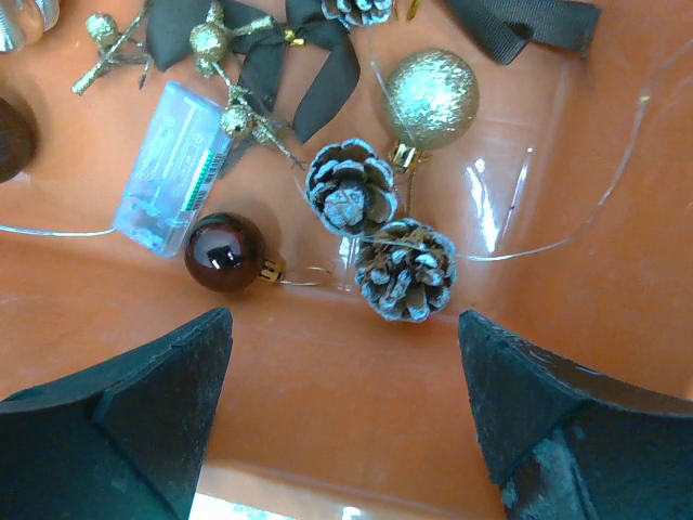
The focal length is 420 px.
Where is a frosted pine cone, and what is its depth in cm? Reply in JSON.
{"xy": [405, 281], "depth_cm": 17.3}
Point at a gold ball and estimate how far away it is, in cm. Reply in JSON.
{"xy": [208, 37], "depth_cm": 18.0}
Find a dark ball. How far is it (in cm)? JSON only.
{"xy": [224, 251], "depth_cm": 19.3}
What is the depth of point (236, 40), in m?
0.191
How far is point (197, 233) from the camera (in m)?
0.196
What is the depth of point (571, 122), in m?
0.180
